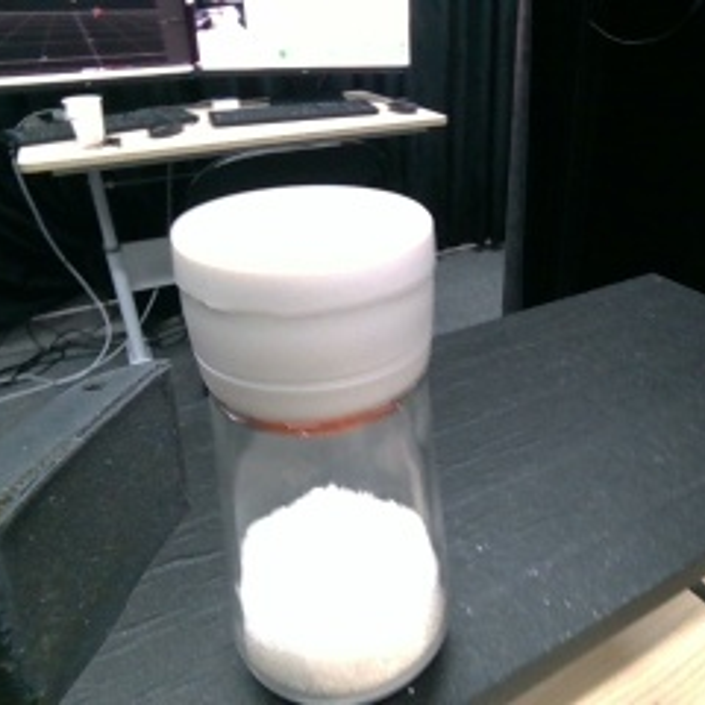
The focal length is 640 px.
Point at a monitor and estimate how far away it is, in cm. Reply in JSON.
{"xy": [7, 42], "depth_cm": 147.1}
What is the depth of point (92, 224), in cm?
196.3
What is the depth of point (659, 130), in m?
1.326
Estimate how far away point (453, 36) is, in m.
2.282
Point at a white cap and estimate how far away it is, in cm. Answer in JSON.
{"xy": [304, 257], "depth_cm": 12.0}
